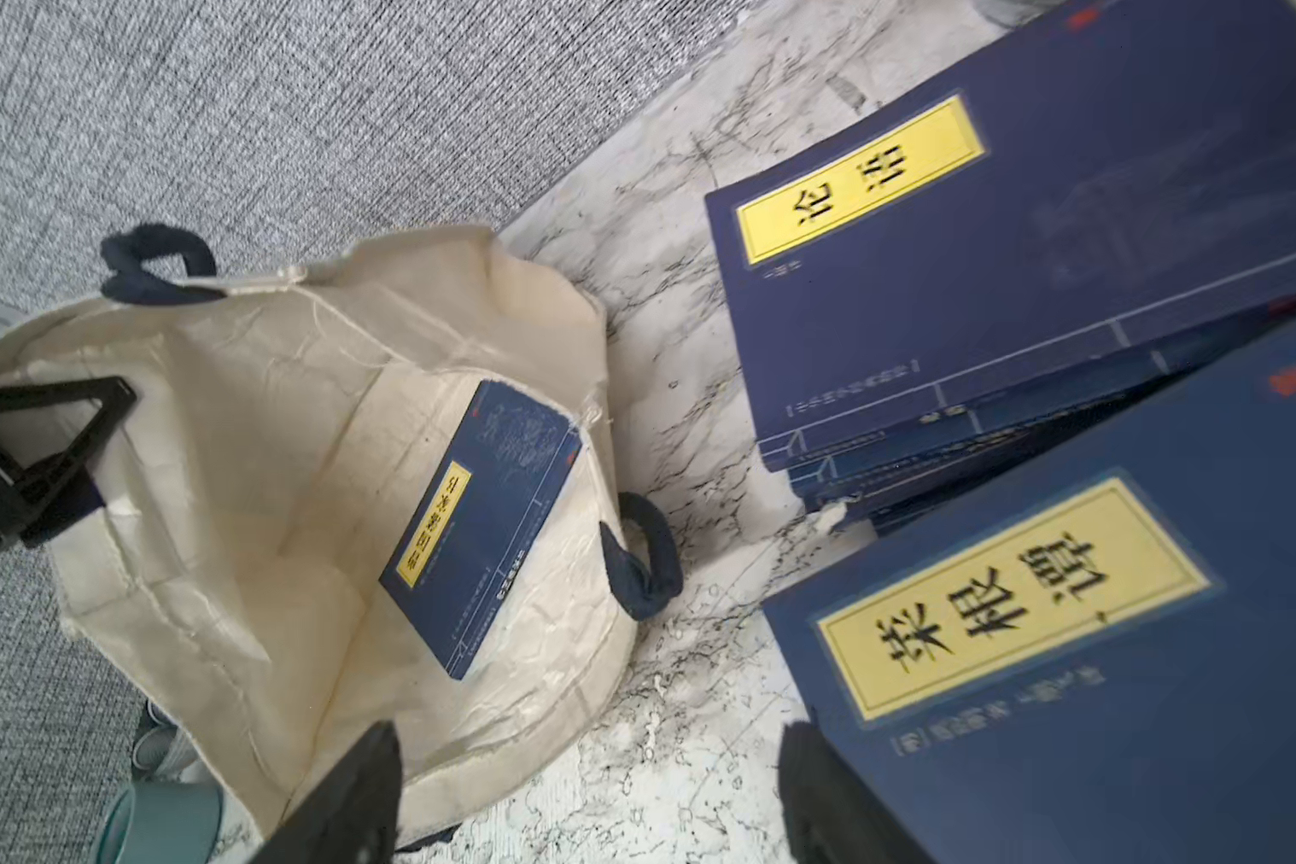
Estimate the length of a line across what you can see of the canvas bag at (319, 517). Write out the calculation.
Real span ≈ 28.4 cm
Edges: (62, 618), (606, 405)
Span in the image = √((606 − 62)² + (618 − 405)²) = 584 px
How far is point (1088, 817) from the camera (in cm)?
15.0
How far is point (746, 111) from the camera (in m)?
0.440
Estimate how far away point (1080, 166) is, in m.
0.203
